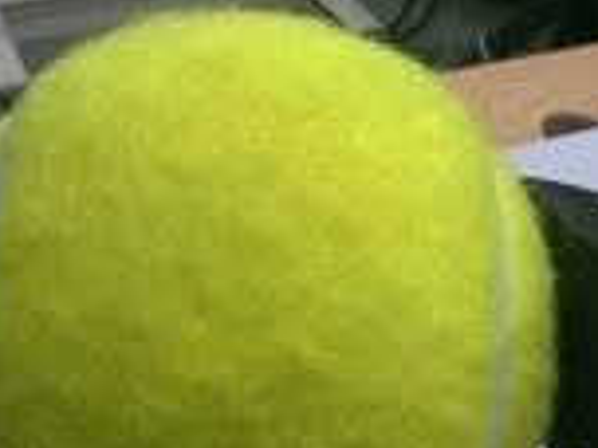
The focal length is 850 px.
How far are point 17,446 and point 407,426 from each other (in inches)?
1.40

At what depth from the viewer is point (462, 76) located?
1.987 ft

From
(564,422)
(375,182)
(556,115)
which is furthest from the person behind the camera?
(556,115)

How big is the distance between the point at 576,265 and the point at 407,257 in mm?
33

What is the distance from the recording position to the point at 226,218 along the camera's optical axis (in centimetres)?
7.4

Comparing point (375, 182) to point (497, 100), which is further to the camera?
point (497, 100)

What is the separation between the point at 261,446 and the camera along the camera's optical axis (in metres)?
0.072

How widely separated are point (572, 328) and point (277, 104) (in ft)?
0.151

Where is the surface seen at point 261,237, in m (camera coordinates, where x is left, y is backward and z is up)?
(0.003, -0.074, -0.001)

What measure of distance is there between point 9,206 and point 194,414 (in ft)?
0.088

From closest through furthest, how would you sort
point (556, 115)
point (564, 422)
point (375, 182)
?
point (375, 182)
point (564, 422)
point (556, 115)

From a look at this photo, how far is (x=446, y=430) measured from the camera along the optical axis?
7.8 cm

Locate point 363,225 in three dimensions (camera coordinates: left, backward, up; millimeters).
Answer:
(-5, -76, 0)

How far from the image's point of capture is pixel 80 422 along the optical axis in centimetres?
7.3

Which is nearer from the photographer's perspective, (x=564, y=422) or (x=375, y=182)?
(x=375, y=182)

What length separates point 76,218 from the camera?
2.97 inches

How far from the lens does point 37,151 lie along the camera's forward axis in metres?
0.080

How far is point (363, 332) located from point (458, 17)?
2.051 meters

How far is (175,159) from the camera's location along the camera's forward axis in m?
0.076

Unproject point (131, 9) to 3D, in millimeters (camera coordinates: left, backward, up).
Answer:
(360, -1832, 456)

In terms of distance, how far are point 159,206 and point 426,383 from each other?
0.028 meters

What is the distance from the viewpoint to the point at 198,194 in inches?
2.93
